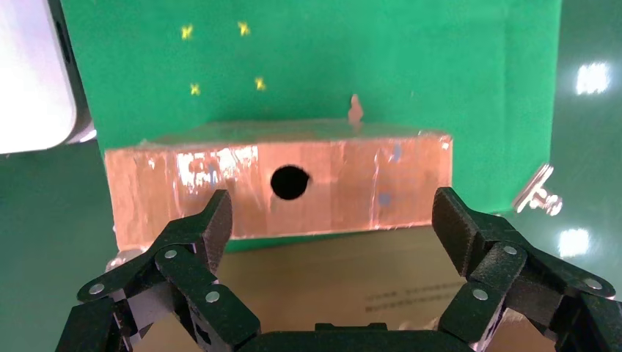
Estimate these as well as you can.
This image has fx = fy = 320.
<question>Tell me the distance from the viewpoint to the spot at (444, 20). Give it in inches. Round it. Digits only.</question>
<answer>15</answer>
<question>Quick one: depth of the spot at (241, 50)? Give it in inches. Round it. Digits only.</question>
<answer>15</answer>
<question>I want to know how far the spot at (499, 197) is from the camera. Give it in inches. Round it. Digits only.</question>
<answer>17</answer>
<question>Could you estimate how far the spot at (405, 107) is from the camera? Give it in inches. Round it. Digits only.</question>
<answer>16</answer>
